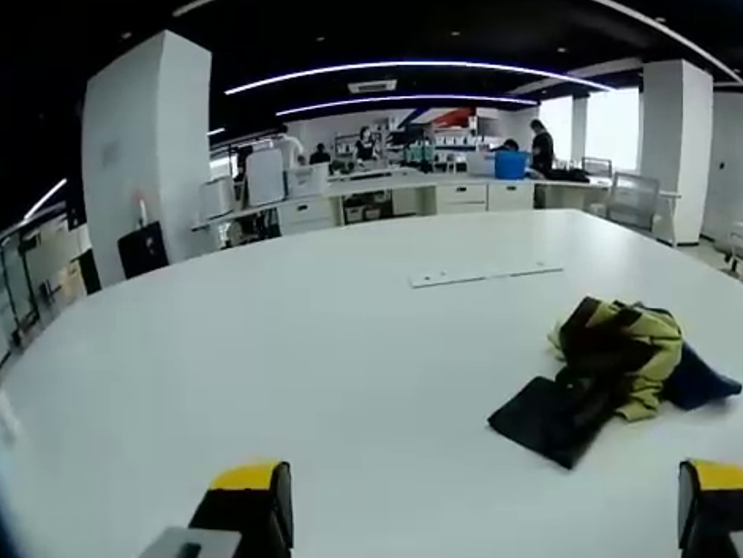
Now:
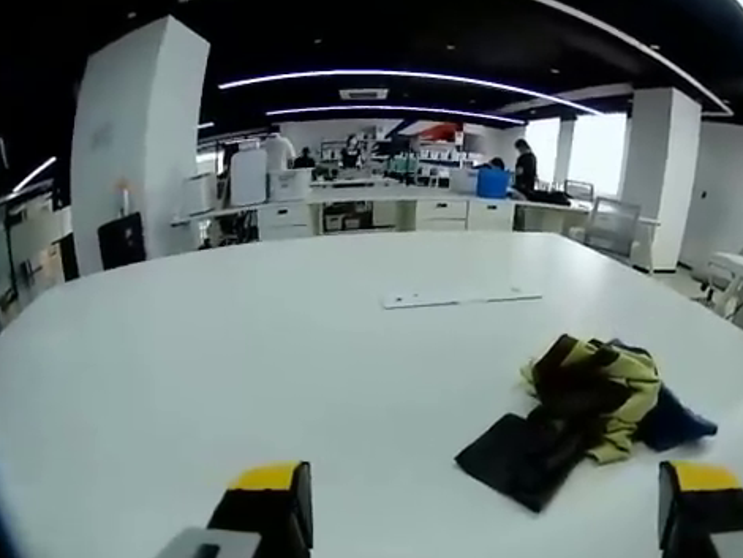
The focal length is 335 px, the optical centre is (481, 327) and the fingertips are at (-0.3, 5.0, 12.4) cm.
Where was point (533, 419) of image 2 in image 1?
[561, 380]
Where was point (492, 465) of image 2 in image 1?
[523, 425]
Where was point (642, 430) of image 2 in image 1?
[668, 389]
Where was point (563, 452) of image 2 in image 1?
[591, 410]
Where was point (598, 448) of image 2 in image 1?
[626, 406]
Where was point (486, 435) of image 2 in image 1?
[516, 398]
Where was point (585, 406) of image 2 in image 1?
[610, 365]
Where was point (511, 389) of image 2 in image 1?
[539, 355]
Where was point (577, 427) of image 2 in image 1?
[604, 385]
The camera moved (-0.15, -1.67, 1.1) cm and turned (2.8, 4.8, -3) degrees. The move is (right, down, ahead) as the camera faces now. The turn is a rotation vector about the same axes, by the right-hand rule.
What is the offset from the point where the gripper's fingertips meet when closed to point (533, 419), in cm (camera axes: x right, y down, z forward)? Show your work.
In image 1: (561, 380)
Lens distortion: too large to triangulate
Depth ≈ 29.3 cm
Right of the camera ≈ 4.7 cm
Down from the camera ≈ 8.4 cm
Offset = (right, down, depth) - fingertips = (4.7, 8.4, 29.3) - (-0.3, 5.0, 12.4) = (5.0, 3.4, 16.9) cm
Between the fingers? no
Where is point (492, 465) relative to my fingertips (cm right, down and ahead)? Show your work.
In image 1: (523, 425)
Lens distortion: too large to triangulate
Depth ≈ 27.1 cm
Right of the camera ≈ 0.9 cm
Down from the camera ≈ 11.9 cm
Offset = (right, down, depth) - fingertips = (0.9, 11.9, 27.1) - (-0.3, 5.0, 12.4) = (1.2, 6.9, 14.7) cm
Between the fingers? no
